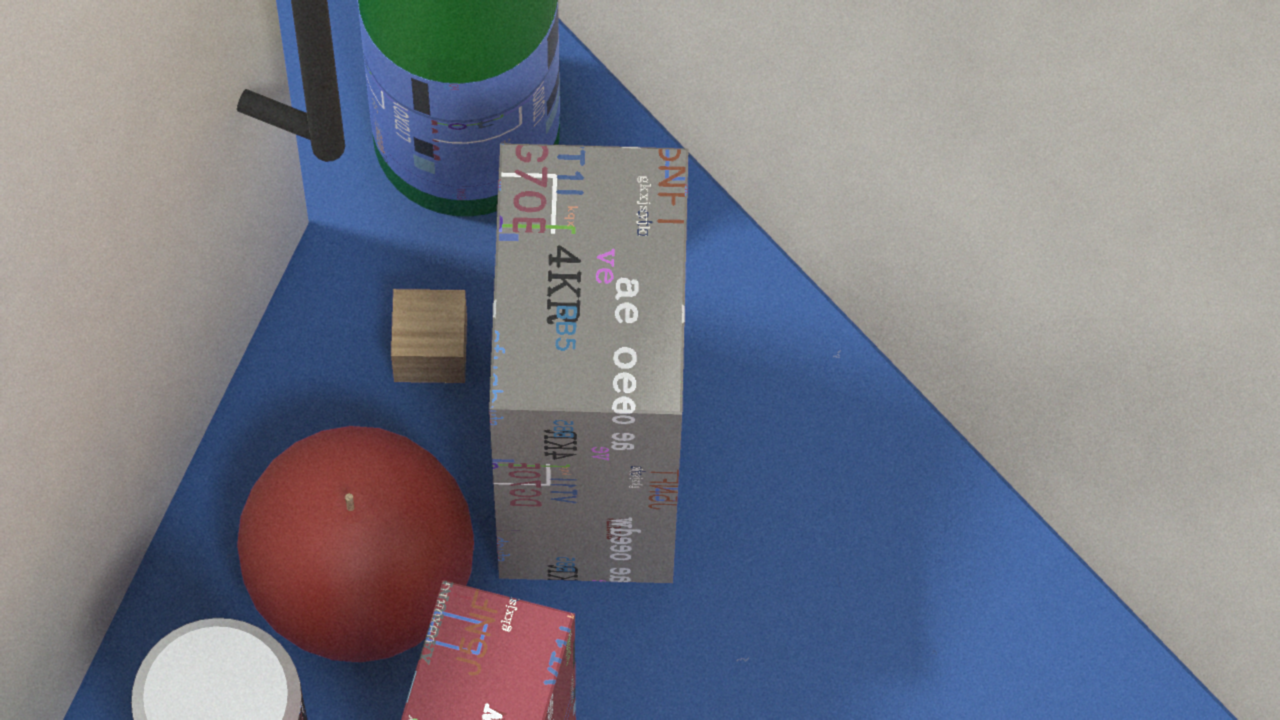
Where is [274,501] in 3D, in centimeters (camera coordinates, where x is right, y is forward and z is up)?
(-12.2, 147.9, -4.7)

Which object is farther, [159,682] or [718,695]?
[718,695]

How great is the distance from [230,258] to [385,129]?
8.9 centimetres

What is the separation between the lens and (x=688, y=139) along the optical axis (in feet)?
7.78

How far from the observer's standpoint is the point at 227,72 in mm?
1395

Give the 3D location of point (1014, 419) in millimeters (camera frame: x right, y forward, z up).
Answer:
(196, 2315, -31)

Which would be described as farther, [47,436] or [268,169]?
[268,169]

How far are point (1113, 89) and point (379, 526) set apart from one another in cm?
99.9

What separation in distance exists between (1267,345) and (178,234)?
103.6 cm

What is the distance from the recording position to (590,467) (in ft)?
4.70

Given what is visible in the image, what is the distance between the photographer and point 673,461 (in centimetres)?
142.5

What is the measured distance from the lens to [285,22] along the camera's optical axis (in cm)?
161.7

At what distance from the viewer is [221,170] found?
4.709 feet

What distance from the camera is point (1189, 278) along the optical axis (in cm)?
234.6

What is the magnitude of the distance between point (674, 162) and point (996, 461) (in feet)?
3.00

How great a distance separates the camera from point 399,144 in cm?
155.1

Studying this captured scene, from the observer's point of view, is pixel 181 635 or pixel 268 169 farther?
pixel 268 169

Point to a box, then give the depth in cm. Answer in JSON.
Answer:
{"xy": [588, 361], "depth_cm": 139.1}
